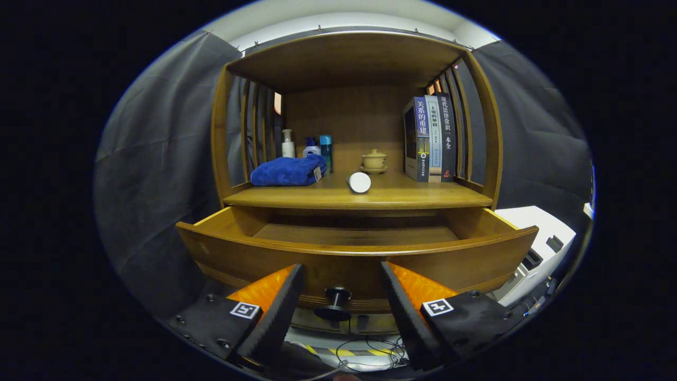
If I'm looking through this camera, how far away is the folded blue towel at pixel (289, 171) in centimeters? Tell me briefly. -> It's 38.1 centimeters away.
Estimate how far from the lens the white cylinder at pixel (359, 182) is. In centimeters, please. Tell me briefly. -> 30.7 centimeters or so.
The wooden drawer at pixel (357, 249): less than 19 centimeters from camera? Return a boolean. -> true
What's the z-distance of pixel (355, 69) from the camera in centimeters? Tell me briefly. -> Roughly 37.4 centimeters from the viewpoint.
